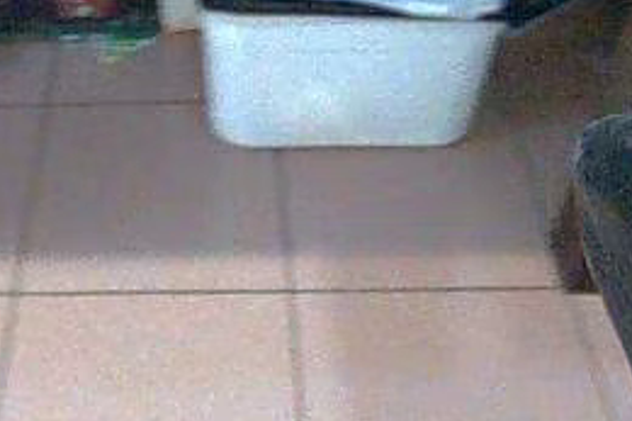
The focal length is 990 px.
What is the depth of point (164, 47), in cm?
118.9
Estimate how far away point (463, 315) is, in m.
0.918
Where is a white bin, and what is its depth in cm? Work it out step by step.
Position in the image: (295, 81)
Endpoints: (208, 76), (480, 88)
Size in pixels = √((480 − 208)² + (88 − 76)²) = 272 px
Actual size ≈ 27.6 cm
Depth = focal length × actual size ÷ size in pixels = 990 × 27.6 ÷ 272 = 100.5 cm
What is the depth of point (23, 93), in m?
1.139
